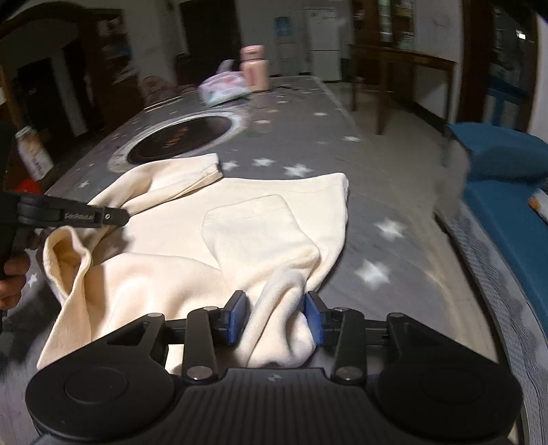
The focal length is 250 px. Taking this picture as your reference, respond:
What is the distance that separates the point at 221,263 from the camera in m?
0.17

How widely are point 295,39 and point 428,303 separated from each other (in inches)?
193.93

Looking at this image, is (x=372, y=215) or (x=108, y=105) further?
(x=108, y=105)

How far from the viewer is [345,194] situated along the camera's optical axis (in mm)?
236

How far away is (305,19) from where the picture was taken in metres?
3.03

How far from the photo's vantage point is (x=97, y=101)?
2717 mm

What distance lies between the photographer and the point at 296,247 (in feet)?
0.57

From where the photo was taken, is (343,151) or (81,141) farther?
(81,141)

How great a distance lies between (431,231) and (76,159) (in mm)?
4263

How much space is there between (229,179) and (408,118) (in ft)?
9.13

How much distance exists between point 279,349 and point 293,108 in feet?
1.67

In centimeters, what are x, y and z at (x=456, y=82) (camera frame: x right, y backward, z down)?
(159.8, -147.8, -135.1)

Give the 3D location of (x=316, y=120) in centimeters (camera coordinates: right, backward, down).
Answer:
(8.0, -43.6, -21.7)

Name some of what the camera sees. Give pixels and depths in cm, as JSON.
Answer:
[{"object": "garment", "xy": [192, 260], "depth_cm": 17.3}]

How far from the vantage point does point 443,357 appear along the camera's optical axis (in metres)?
0.06

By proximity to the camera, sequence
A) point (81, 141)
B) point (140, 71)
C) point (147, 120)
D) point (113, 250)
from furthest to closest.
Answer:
point (81, 141) > point (140, 71) > point (147, 120) > point (113, 250)

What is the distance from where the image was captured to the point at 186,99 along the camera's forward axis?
79.1 cm

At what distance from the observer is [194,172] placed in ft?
0.98
